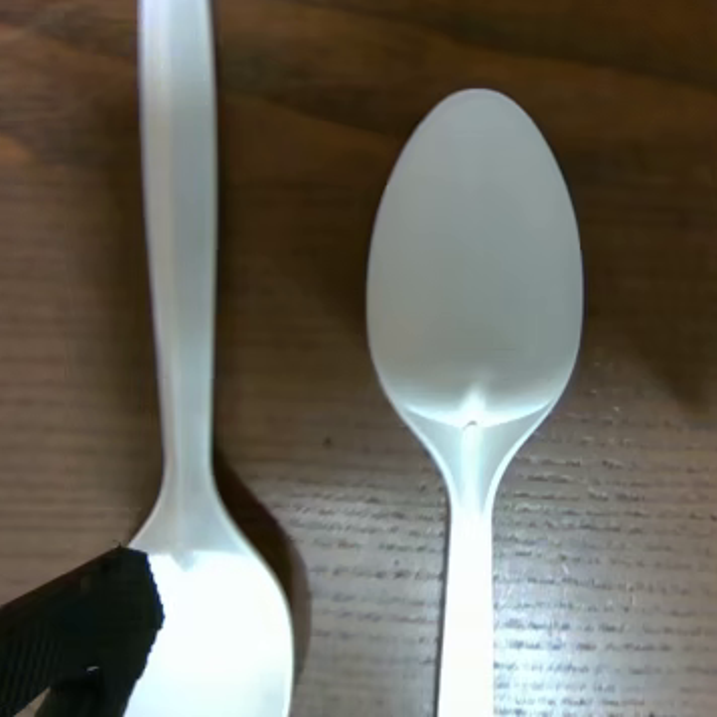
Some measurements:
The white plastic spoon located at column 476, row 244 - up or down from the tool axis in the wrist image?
up
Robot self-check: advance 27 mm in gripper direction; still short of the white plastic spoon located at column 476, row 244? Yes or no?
yes
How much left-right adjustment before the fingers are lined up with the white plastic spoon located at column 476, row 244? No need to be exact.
right by 4 mm
